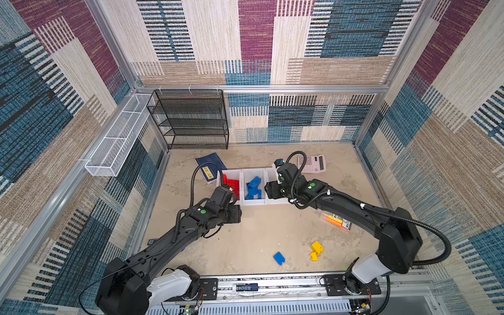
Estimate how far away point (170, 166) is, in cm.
113.5
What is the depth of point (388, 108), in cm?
97.8
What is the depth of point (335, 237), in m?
0.869
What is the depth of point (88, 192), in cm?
68.4
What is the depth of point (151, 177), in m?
1.096
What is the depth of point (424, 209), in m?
0.781
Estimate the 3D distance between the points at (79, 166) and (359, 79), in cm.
117.8
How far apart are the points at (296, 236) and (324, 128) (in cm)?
66.5
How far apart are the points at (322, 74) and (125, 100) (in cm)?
89.6
